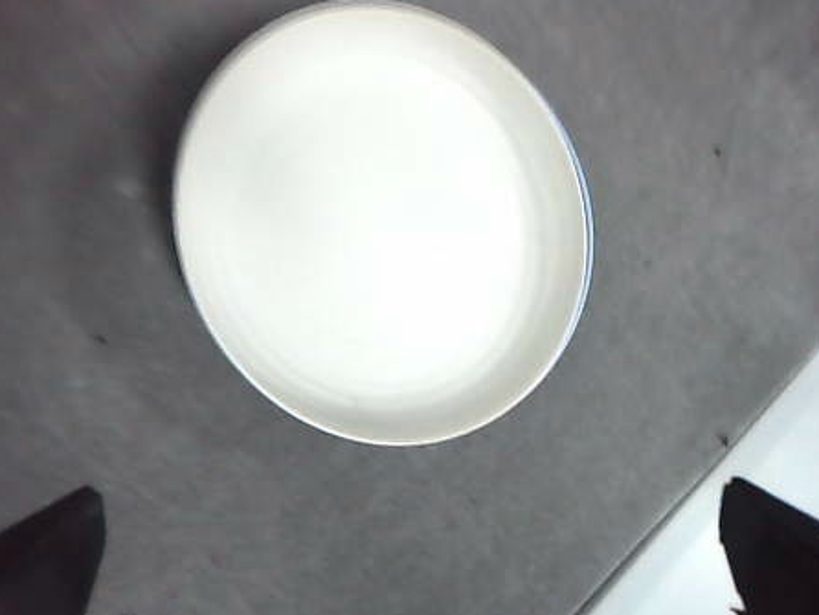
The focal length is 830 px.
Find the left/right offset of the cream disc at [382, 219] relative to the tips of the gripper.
Left 1.7 centimetres.
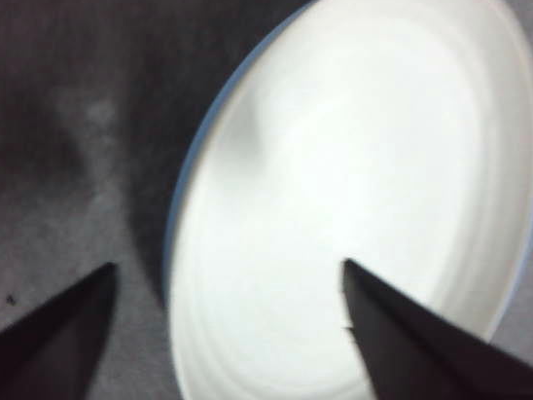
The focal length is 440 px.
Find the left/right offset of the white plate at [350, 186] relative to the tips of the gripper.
Right 4.8 centimetres.
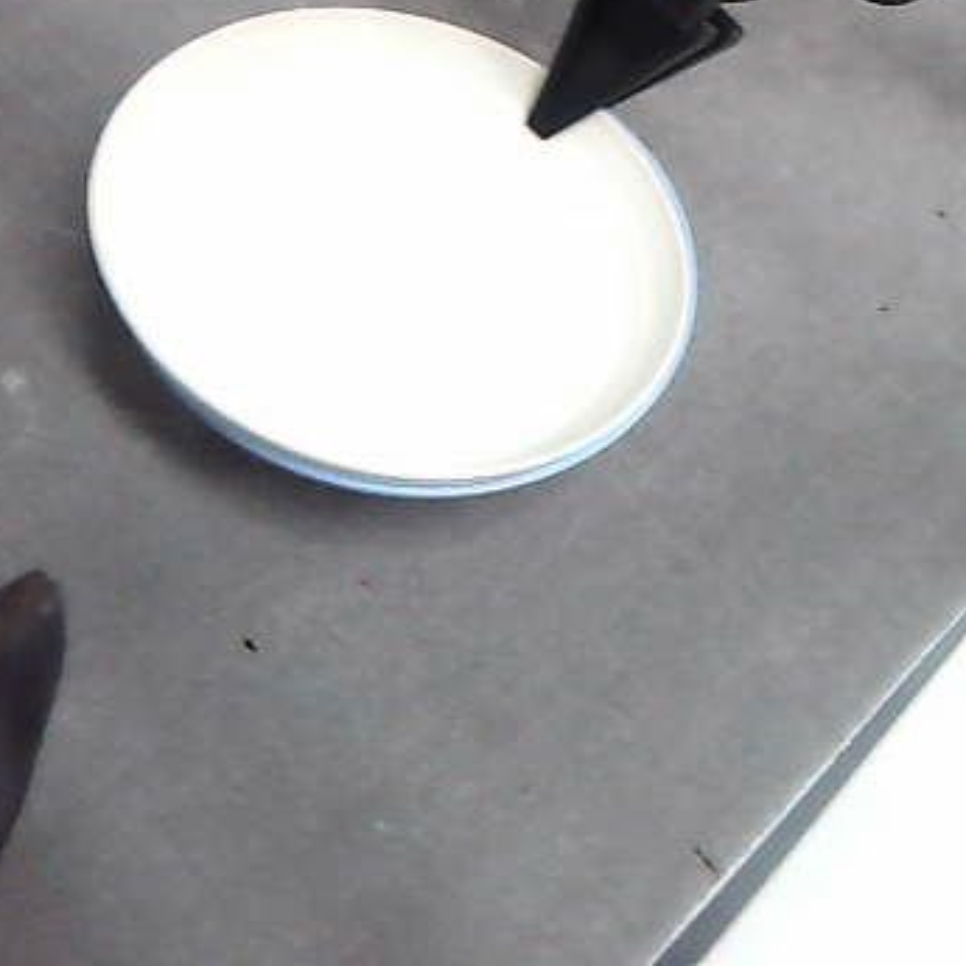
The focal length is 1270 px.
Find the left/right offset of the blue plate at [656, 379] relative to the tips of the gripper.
Right 4.2 centimetres.
